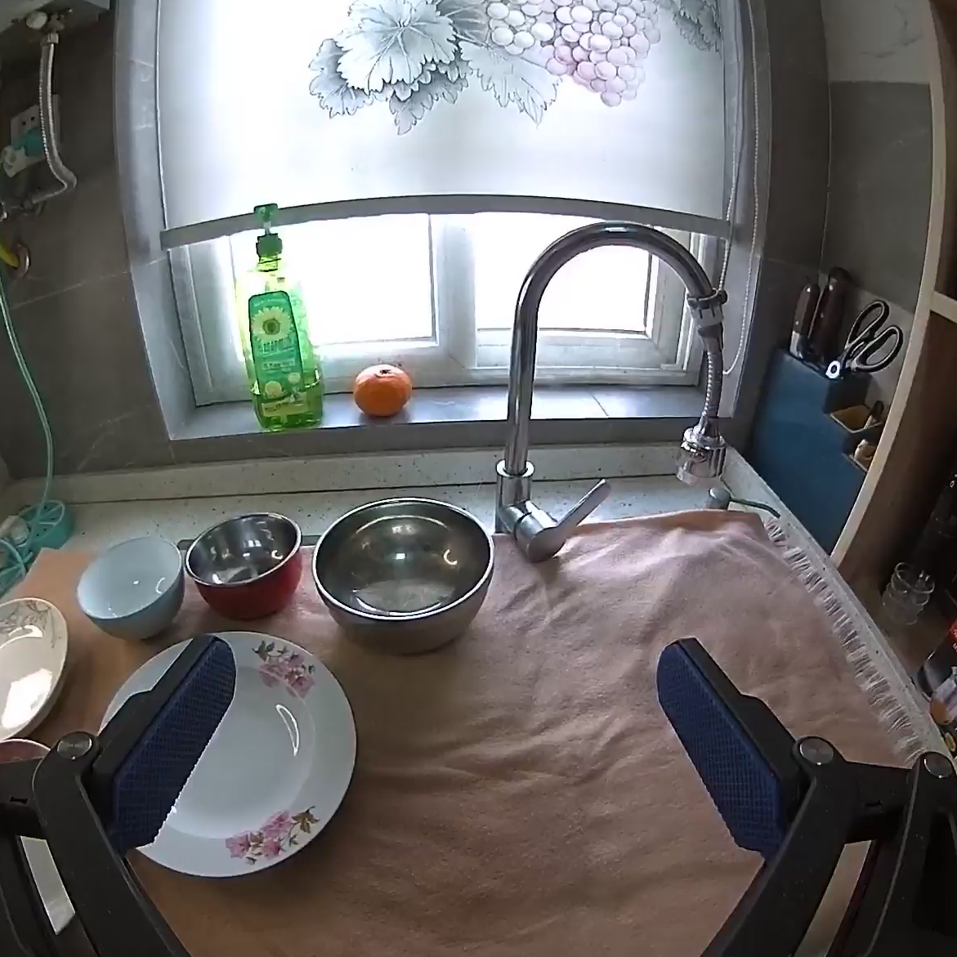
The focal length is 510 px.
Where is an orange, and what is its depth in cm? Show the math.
Position in the image: (384, 388)
Opposite edges: (353, 390), (412, 390)
Size in pixels = 412 - 353 = 59 px
Actual size: about 7.5 cm
Depth = focal length * actual size / size in pixels = 510 * 7.5 / 59 = 64.8 cm
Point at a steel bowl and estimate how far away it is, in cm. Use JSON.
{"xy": [402, 569], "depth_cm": 43.1}
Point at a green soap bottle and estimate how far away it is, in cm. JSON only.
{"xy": [284, 373], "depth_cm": 57.5}
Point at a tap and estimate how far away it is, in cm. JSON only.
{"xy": [538, 536], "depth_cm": 46.5}
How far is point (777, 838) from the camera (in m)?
0.050
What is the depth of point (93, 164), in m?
0.394
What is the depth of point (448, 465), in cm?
64.9
